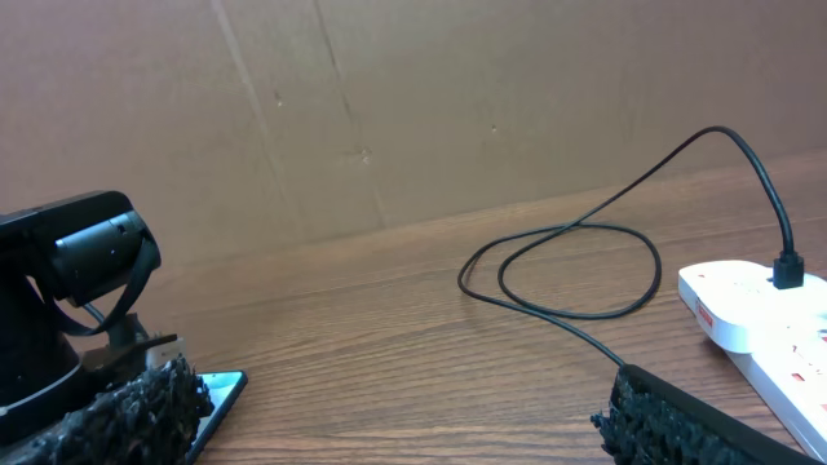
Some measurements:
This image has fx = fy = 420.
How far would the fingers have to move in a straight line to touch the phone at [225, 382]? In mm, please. 366 mm
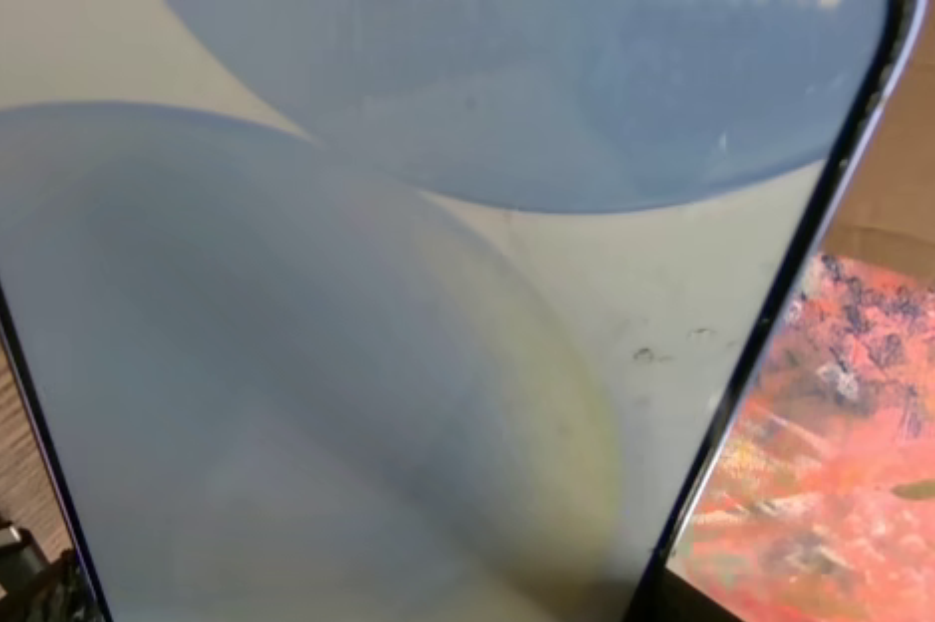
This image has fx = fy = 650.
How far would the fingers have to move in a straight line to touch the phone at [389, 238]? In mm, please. 59 mm
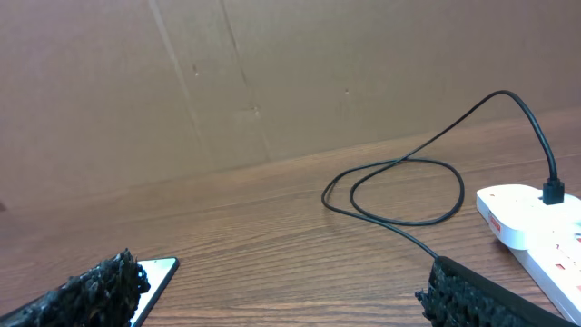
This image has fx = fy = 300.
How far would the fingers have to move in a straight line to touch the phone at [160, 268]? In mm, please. 375 mm
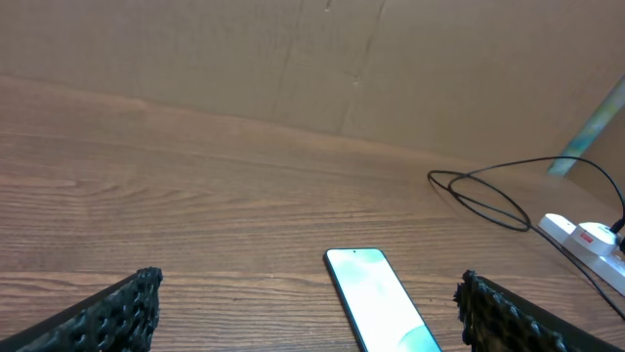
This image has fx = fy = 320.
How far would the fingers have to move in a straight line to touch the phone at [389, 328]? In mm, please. 232 mm
